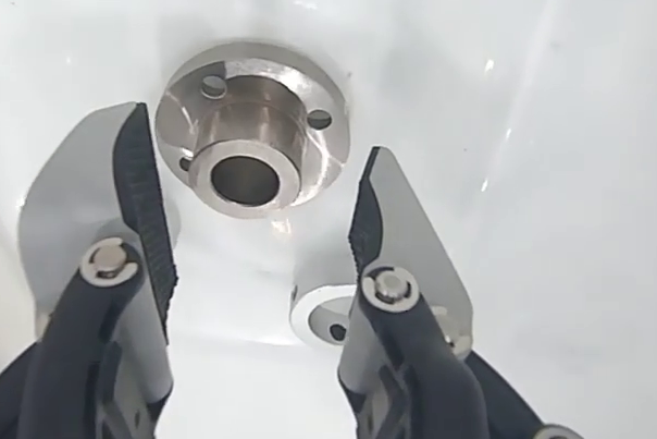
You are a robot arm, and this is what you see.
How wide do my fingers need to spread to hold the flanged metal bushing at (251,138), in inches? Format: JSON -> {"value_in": 2.1}
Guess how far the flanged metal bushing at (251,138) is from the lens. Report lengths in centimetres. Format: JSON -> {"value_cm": 12.9}
